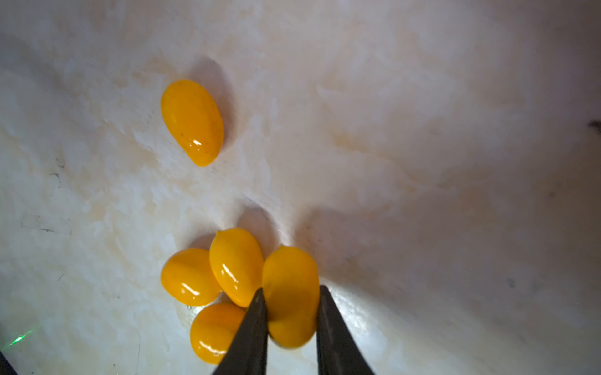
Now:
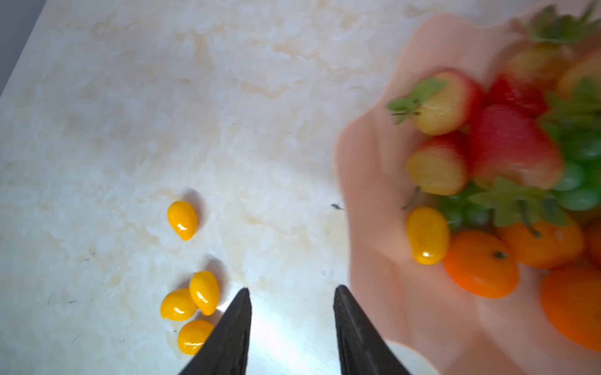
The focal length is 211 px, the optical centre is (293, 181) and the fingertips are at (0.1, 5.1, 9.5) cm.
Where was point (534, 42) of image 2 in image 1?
out of view
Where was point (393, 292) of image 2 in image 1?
out of view
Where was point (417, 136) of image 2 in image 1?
out of view
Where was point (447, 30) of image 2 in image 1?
out of view
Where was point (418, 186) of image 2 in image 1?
out of view
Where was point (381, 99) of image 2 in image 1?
out of view
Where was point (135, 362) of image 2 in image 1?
[137, 328]
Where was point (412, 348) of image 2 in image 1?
out of view
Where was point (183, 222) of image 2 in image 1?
[196, 131]
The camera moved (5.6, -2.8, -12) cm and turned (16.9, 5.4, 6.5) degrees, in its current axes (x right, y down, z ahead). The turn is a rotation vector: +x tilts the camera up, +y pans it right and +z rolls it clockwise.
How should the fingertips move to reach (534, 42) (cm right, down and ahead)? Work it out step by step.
In image 1: out of view, so can't triangulate
Depth ≈ 13.9 cm
Right of the camera ≈ 16.0 cm
Down from the camera ≈ -8.5 cm
Offset = (right, down, depth) - fingertips = (16.0, -8.5, 13.9) - (0.1, 5.1, 9.5) = (15.9, -13.6, 4.4) cm
Is that point where the fingertips would close? no
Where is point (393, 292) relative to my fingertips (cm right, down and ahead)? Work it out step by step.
In image 1: out of view, so can't triangulate
Depth ≈ 14.6 cm
Right of the camera ≈ 7.0 cm
Down from the camera ≈ 7.2 cm
Offset = (right, down, depth) - fingertips = (7.0, 7.2, 14.6) - (0.1, 5.1, 9.5) = (6.9, 2.1, 5.1) cm
Is that point where the fingertips would close? no
